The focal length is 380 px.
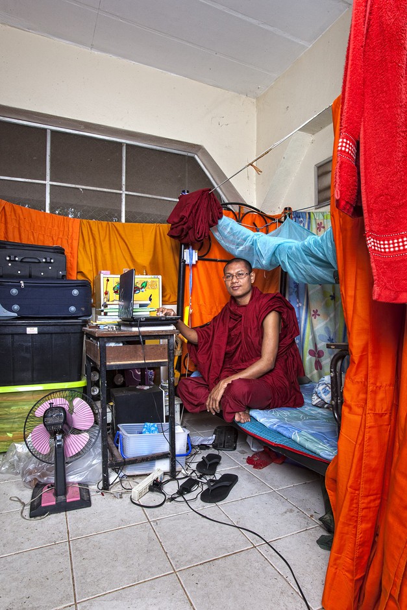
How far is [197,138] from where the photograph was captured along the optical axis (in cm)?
392

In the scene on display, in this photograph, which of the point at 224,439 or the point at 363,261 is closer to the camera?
the point at 363,261

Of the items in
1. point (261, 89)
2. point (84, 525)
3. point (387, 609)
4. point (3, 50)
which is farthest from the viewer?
point (261, 89)

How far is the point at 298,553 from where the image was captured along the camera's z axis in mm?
1481

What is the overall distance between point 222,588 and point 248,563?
0.16m

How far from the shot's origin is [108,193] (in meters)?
3.65

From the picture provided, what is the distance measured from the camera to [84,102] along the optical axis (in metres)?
3.42

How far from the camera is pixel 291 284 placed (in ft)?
11.0

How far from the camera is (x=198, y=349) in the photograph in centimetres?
298

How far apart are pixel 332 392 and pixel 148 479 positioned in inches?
42.7

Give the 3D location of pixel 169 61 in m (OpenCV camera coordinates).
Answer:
(-0.33, -2.36, 3.65)

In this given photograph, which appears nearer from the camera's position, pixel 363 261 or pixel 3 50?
pixel 363 261

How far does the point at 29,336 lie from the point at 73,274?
33.4 inches

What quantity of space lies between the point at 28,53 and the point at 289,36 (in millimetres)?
2276

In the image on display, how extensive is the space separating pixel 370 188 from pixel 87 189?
3117 mm

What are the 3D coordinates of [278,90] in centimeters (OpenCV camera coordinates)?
(77, -221, 390)

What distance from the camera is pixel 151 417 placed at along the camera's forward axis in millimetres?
2436

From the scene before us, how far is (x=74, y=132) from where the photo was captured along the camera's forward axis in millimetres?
3541

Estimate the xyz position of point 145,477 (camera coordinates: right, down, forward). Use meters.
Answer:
(-0.32, 0.96, 2.11)

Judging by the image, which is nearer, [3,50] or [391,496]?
[391,496]

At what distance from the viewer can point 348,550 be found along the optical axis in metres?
1.16

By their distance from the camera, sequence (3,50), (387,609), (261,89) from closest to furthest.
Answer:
(387,609)
(3,50)
(261,89)

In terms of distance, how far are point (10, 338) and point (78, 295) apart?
0.51 metres
